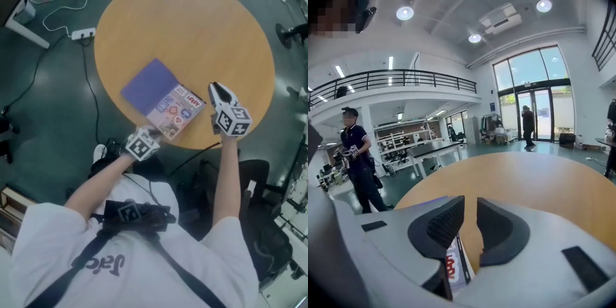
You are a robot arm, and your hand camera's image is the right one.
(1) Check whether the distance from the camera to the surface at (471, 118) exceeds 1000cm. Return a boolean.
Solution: false
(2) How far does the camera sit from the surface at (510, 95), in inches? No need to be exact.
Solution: The surface at (510, 95) sits about 133in away.
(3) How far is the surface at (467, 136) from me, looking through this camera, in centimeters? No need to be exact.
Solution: Somewhere near 562cm.
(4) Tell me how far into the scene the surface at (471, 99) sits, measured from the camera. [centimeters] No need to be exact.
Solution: Roughly 407cm from the viewpoint.
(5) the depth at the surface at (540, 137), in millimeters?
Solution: Depth: 2997mm.
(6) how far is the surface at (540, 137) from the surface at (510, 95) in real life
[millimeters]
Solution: 2320mm or so.
